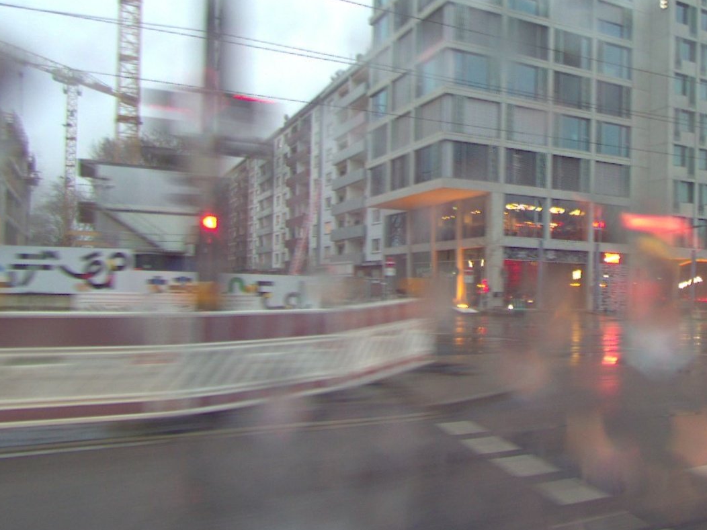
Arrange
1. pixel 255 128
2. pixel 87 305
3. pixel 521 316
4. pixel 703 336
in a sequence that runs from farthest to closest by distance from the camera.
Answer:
pixel 521 316, pixel 255 128, pixel 87 305, pixel 703 336

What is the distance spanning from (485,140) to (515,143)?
8.34 feet

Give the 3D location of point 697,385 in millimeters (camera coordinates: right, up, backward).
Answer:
(2375, -808, -4292)

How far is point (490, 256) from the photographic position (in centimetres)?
4660

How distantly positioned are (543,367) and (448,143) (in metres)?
37.5

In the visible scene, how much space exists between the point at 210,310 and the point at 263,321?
63cm

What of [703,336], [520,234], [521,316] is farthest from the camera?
[520,234]

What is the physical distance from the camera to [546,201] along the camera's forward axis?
48.4 m

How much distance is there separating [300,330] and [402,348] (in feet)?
7.73

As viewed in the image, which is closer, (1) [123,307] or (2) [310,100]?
(1) [123,307]

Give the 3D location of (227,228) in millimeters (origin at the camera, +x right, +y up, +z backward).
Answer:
(-1214, 343, -6760)

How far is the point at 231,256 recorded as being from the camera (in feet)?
22.3

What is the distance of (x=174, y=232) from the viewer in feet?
21.7

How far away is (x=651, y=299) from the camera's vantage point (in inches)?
2059

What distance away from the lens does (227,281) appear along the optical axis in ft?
22.7

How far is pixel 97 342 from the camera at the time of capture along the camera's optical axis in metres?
6.26

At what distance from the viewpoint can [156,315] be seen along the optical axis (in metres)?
6.37

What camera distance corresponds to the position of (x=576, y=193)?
1953 inches

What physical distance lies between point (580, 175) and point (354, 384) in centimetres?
4566

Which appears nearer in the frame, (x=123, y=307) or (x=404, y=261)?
(x=123, y=307)

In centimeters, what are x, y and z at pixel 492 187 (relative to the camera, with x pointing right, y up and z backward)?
(996, 540, -4666)

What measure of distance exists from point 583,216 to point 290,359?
46858mm

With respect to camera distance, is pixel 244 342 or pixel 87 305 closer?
pixel 87 305
